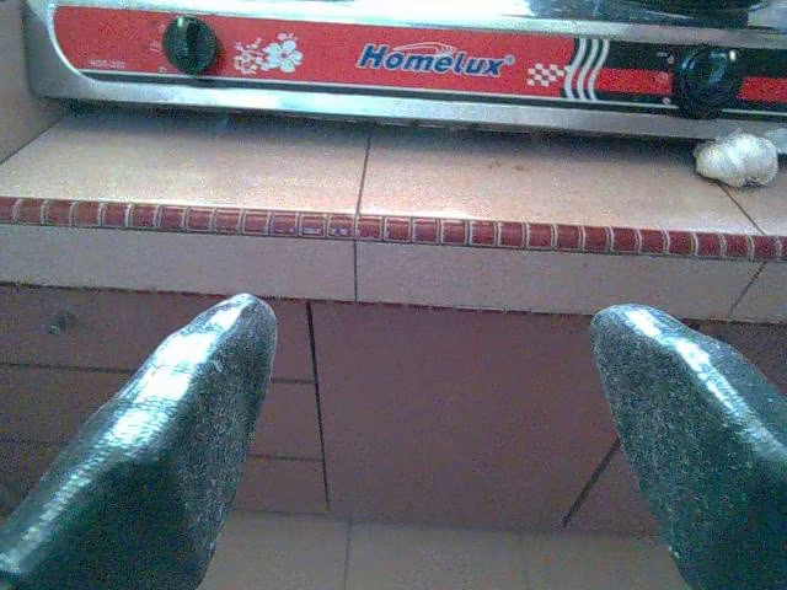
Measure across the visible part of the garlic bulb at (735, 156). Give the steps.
Real span ≈ 4.1 cm
Edges: (733, 134), (738, 188)
Apparent span = sqrt((738 - 733)^2 + (188 - 134)^2) = 54 px
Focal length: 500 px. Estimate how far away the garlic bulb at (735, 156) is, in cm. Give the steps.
Depth = focal length * real span / apparent span = 500 * 4.1 / 54 = 38.0 cm
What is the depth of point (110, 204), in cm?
33.4
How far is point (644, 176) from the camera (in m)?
0.39
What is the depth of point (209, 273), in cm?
35.7
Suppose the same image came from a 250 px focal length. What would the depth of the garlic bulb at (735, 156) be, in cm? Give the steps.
Depth = focal length * real span / apparent span = 250 * 4.1 / 54 = 19.0 cm
